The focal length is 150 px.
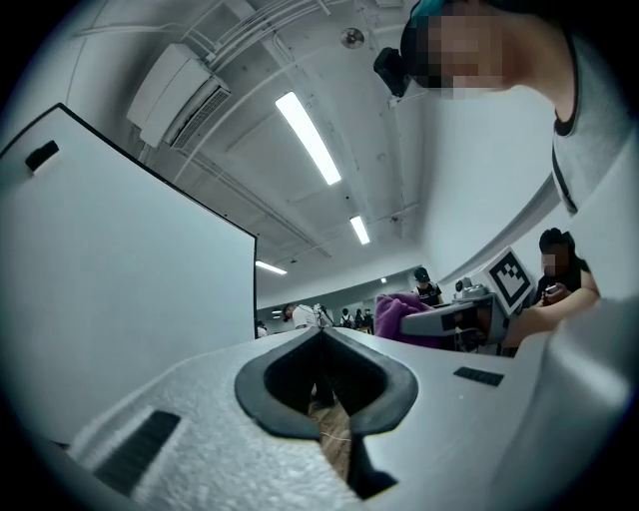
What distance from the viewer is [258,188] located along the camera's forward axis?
244.8 cm

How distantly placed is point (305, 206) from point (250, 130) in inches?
68.61

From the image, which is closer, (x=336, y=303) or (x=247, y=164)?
(x=247, y=164)

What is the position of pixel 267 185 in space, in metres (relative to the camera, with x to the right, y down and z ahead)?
(-0.914, -1.197, 2.445)

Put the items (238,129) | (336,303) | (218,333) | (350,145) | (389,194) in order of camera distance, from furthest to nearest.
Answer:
1. (336,303)
2. (389,194)
3. (350,145)
4. (238,129)
5. (218,333)

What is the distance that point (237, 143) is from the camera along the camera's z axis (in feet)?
5.498

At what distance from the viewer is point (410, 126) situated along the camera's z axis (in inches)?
59.46

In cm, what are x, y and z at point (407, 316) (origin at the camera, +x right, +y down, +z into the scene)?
(11.3, 8.1, 16.8)

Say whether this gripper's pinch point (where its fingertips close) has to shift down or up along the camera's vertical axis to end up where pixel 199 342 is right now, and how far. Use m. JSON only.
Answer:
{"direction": "down", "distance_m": 0.259}

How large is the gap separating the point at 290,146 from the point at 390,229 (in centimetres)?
342.0

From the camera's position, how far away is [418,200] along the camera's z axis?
2.831m

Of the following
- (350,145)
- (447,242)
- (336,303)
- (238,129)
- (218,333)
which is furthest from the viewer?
(336,303)

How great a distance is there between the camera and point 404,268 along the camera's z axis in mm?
4072

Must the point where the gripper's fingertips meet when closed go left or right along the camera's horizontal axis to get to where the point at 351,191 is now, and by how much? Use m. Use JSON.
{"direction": "right", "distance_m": 0.593}

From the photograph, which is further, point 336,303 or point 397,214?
point 336,303

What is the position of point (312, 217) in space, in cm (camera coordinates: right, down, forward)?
(-16.5, -82.9, 340.2)

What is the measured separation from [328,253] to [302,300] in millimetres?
2002

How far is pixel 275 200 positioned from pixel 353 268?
10.299 ft

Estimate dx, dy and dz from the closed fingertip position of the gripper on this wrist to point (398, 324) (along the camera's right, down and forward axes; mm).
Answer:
(96, 40, 63)

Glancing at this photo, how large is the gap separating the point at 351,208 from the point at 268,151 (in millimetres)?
2099

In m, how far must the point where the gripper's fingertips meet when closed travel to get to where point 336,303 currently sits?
5.014

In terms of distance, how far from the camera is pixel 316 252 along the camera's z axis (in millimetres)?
4981

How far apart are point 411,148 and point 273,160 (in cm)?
213.2

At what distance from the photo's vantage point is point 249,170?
2108 mm

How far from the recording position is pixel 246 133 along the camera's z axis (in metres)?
1.590

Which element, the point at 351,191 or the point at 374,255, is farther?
the point at 374,255

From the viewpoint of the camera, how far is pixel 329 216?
3474 mm
